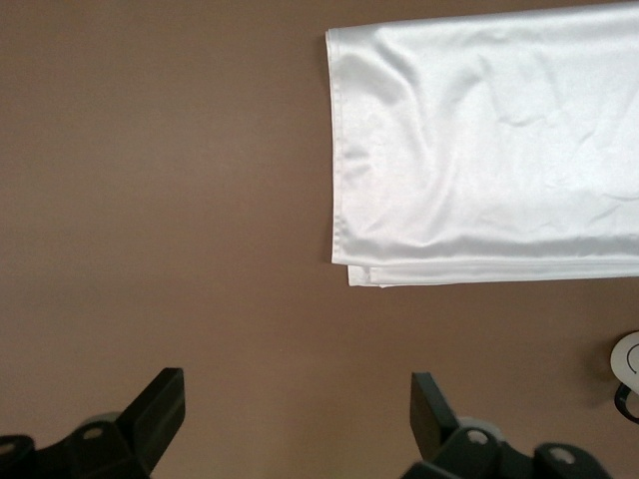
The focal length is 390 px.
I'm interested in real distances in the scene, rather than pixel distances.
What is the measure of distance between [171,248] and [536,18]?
0.588 metres

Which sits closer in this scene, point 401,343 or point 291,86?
point 291,86

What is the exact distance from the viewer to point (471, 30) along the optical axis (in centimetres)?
49.6

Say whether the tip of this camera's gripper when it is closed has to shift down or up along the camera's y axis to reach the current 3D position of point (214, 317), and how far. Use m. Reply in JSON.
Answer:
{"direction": "down", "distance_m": 0.052}

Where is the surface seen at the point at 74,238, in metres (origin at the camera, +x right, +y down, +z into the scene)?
(-0.379, -0.009, 0.586)

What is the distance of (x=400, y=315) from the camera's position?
57.6 centimetres

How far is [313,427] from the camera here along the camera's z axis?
0.618m

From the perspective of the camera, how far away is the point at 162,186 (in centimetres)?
56.4

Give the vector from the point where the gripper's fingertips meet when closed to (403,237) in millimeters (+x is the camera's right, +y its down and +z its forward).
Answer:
(125, -72, 382)

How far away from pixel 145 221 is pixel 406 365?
0.451m

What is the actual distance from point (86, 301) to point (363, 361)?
1.457ft

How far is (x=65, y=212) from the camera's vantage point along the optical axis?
0.580 m

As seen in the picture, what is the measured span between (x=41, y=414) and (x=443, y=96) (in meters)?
0.809

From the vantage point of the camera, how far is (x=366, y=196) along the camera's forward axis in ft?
1.784

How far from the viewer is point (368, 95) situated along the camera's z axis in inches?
20.36

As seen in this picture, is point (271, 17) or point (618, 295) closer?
point (271, 17)

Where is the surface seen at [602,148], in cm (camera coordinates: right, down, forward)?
(37.5, -12.8, 51.4)

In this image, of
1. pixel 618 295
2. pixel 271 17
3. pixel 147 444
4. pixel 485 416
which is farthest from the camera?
pixel 485 416

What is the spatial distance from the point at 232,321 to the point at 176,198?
20.4 cm

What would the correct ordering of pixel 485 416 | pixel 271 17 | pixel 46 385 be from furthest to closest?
pixel 46 385, pixel 485 416, pixel 271 17

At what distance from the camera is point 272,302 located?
58.5 cm

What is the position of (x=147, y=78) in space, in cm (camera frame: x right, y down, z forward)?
(-24.6, -23.2, 53.8)

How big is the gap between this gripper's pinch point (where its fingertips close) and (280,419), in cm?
50.9

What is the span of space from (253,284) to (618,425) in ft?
1.952

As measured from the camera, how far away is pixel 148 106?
544 mm

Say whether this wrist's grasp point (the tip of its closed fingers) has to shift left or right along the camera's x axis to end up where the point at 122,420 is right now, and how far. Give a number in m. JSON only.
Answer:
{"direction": "left", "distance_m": 0.050}

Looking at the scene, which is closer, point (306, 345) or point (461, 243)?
point (461, 243)
